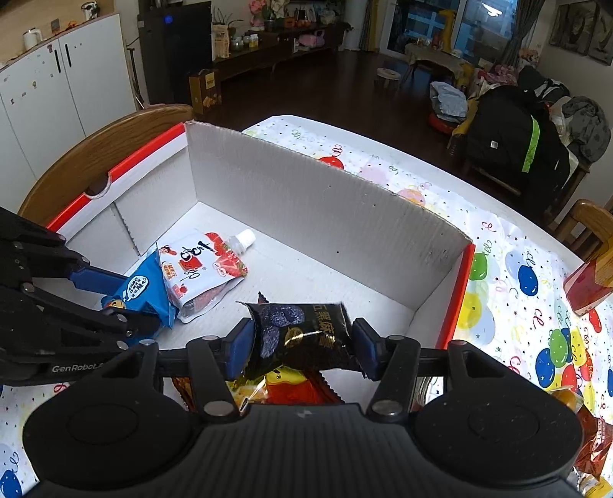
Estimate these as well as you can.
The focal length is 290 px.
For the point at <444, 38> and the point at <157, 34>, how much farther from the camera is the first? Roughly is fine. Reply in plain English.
The point at <444, 38> is 1.5 m farther back.
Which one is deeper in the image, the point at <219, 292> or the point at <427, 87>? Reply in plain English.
That's the point at <427, 87>.
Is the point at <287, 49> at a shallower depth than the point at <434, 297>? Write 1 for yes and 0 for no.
0
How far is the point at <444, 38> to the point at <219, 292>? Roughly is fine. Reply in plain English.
My estimate is 4.6 m.
